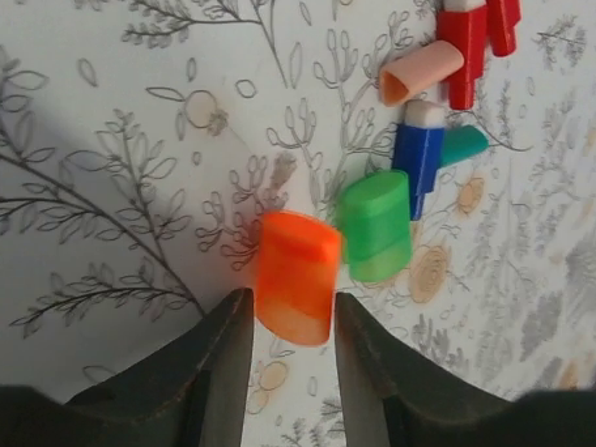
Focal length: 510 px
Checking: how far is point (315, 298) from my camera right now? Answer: It's about 137 mm away.
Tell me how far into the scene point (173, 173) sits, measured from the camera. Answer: It's roughly 122 mm from the lens.
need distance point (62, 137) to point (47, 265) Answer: Around 28 mm, point to point.
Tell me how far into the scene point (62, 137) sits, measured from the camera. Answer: I'd estimate 103 mm.
